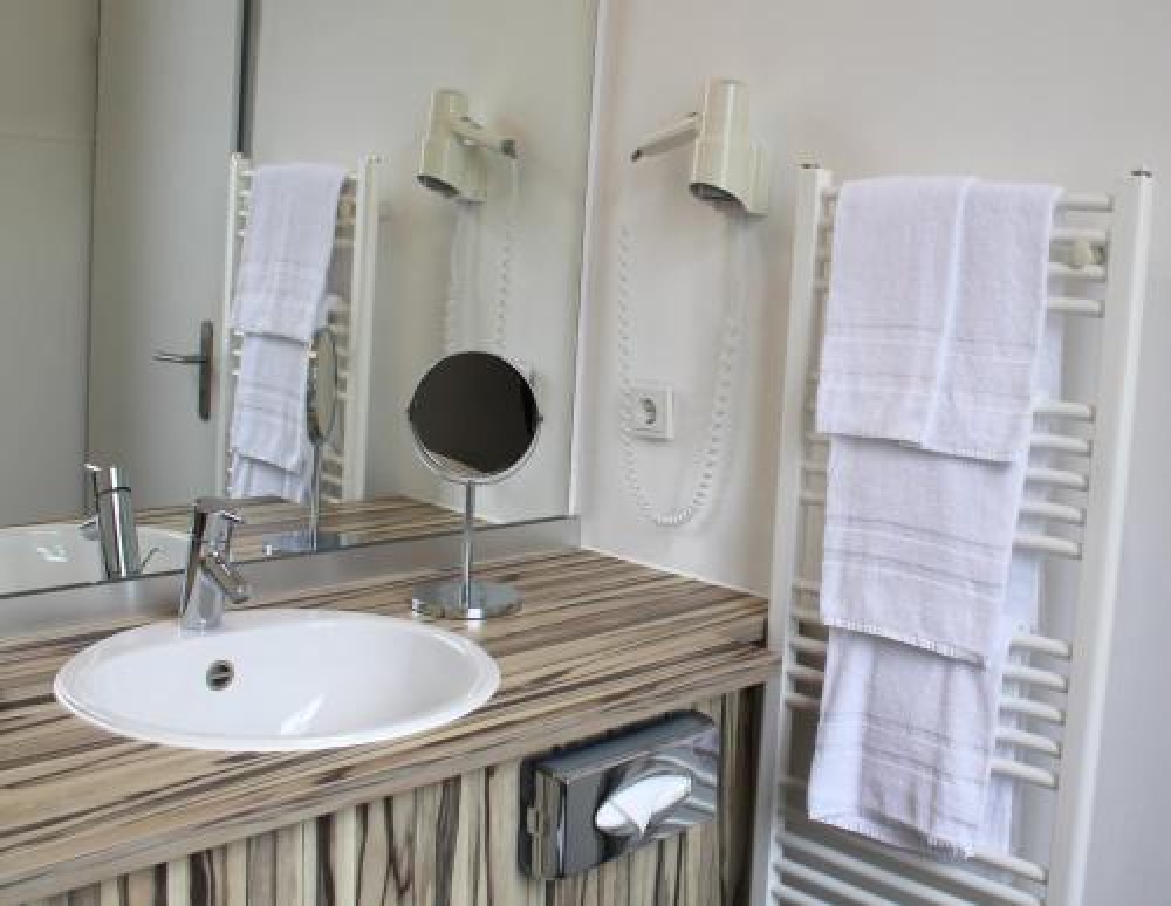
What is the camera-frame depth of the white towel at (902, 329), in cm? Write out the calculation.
Edges: (903, 176), (878, 439)
True size across the view ~ 34.0 cm
Size in pixels = sqrt((903 - 878)**2 + (439 - 176)**2) = 264 px
Focal length ~ 1180 px
Distance from the camera = focal length * true size / size in pixels = 1180 * 34.0 / 264 = 152.0 cm
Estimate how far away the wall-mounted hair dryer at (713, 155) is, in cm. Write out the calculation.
Edges: (629, 155), (763, 155)
True size across the view ~ 19.5 cm
Size in pixels = 763 - 629 = 134 px
Distance from the camera = focal length * true size / size in pixels = 1180 * 19.5 / 134 = 171.7 cm
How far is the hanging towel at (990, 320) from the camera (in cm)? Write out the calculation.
Edges: (1018, 184), (973, 459)
True size across the view ~ 34.0 cm
Size in pixels = sqrt((1018 - 973)**2 + (459 - 184)**2) = 279 px
Distance from the camera = focal length * true size / size in pixels = 1180 * 34.0 / 279 = 143.8 cm
